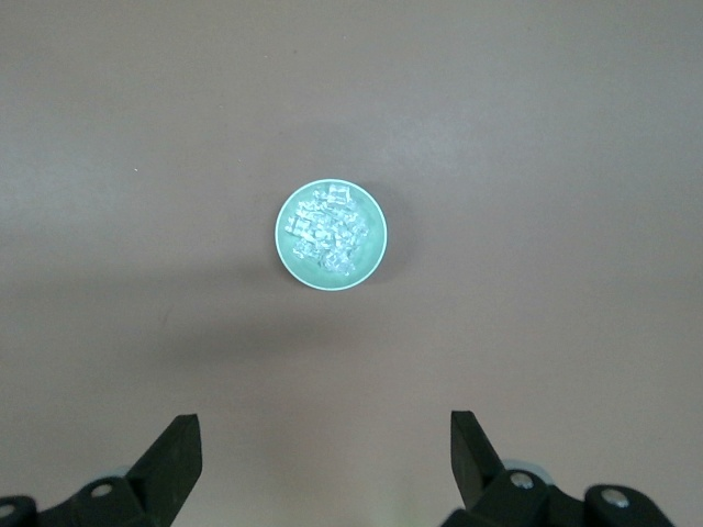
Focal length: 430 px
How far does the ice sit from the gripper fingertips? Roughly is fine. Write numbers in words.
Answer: Fifteen inches
